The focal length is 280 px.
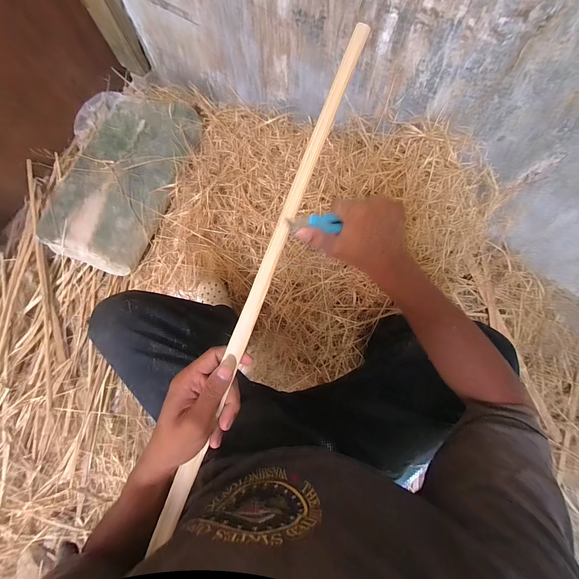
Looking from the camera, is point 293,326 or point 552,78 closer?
point 552,78

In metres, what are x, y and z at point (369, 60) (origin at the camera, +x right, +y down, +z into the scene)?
(0.177, -0.505, 0.615)

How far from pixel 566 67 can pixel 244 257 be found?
0.756m

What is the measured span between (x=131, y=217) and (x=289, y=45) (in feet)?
2.082

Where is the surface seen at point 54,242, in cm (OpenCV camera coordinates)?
(-72.1, -14.4, 85.5)

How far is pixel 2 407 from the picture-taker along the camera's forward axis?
0.810 meters

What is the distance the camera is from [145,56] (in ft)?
3.282

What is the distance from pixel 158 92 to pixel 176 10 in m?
0.335

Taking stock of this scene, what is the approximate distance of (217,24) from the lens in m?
0.741

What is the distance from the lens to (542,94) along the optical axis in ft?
1.639

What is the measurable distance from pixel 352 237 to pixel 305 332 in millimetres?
517

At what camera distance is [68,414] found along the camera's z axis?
2.737ft

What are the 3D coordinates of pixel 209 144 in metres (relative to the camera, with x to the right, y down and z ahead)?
(-0.285, -0.513, 0.990)

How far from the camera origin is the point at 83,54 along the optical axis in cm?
92.0

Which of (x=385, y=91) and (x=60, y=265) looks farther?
(x=60, y=265)

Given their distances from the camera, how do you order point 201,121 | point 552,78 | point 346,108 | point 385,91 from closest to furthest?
point 552,78, point 385,91, point 346,108, point 201,121

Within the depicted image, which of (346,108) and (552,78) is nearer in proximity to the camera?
(552,78)

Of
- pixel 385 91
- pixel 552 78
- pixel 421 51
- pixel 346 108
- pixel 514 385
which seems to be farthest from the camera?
pixel 346 108

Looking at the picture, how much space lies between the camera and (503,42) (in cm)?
47.1

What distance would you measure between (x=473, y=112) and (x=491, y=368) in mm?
550

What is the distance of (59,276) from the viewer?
91.7 centimetres

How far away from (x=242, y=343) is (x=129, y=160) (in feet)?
2.962

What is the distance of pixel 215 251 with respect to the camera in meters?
0.852
